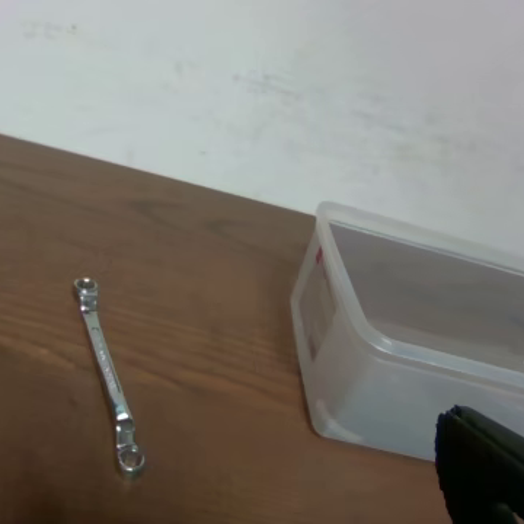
Measure the gap from the fingertips to the shiny metal wrench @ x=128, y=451. A rough figure will do. Reply in plain English. Distance from the claw tips to the shiny metal wrench is estimated at 8 inches.
